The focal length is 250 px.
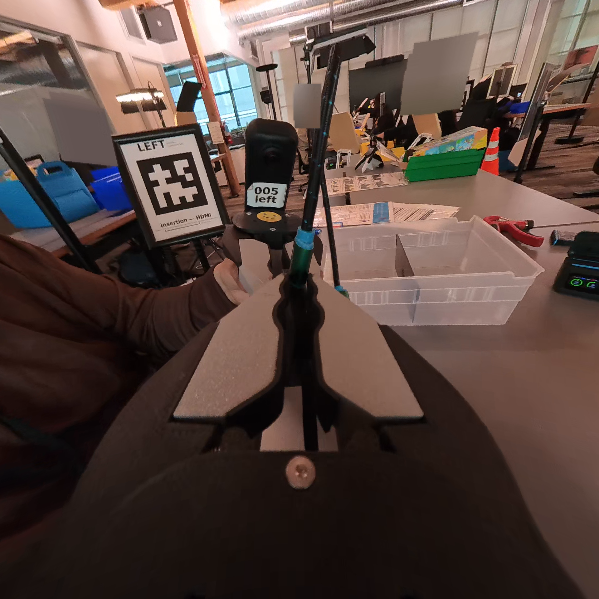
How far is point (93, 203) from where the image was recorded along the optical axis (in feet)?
5.420

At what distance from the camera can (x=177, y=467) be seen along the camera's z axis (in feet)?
0.166

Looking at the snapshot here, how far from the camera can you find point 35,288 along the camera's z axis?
0.984 ft

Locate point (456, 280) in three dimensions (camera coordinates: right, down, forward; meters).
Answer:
(0.213, -0.026, 0.342)

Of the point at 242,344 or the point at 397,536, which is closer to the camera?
the point at 397,536

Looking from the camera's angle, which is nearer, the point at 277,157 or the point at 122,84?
the point at 277,157

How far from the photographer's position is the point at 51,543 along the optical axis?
0.229 m

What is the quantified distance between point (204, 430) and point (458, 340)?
16.08 inches

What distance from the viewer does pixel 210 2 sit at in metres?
4.563

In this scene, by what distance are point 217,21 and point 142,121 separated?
246.0 cm

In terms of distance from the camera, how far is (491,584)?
0.038 m

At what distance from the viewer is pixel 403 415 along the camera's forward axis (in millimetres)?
64

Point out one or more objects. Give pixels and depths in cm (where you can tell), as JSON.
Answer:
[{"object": "grey table", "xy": [486, 405], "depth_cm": 29.3}, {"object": "green plug", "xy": [301, 259], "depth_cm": 13.8}, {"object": "framed marker sign", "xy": [168, 184], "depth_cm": 72.7}, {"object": "clear divided plastic bin", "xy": [454, 291]}]

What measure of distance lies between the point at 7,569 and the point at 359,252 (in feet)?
1.979

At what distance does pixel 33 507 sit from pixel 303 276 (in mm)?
336

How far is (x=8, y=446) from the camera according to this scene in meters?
0.241

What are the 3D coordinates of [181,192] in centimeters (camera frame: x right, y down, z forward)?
(-34.7, -31.4, 73.9)
